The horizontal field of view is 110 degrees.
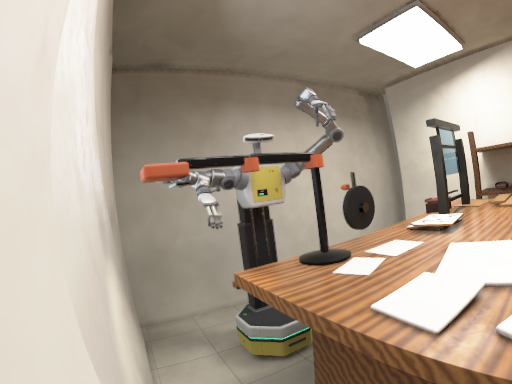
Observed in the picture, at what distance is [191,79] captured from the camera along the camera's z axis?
2514 millimetres

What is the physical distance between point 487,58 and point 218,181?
3368 millimetres

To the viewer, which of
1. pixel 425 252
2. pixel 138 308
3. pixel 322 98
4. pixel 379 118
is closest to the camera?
pixel 425 252

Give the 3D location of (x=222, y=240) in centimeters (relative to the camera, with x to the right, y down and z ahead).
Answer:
(-32.7, 47.3, 255.6)

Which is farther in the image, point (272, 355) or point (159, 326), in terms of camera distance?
point (159, 326)

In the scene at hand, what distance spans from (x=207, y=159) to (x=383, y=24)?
6.786ft

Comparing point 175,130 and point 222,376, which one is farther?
point 175,130

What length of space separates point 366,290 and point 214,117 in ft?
7.436

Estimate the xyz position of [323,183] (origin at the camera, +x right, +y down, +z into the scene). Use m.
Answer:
(0.827, -0.104, 3.192)

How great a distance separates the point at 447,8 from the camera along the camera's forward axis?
1496 millimetres

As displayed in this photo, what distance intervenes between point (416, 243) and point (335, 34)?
1978 mm

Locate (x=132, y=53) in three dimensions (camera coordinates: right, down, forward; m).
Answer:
(-1.099, -1.233, 1.973)

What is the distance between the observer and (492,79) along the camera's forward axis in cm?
204.1

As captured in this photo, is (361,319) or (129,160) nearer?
(361,319)

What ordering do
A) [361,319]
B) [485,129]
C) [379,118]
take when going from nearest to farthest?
[361,319] < [485,129] < [379,118]

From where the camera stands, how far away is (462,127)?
2548 millimetres

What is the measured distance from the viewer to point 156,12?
151.7 centimetres

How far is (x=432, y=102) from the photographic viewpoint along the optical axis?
2870 mm

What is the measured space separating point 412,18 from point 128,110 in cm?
265.8

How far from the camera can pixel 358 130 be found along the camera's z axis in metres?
3.590

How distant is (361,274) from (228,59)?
2.345 metres

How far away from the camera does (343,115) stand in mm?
3468

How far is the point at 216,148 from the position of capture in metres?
2.595
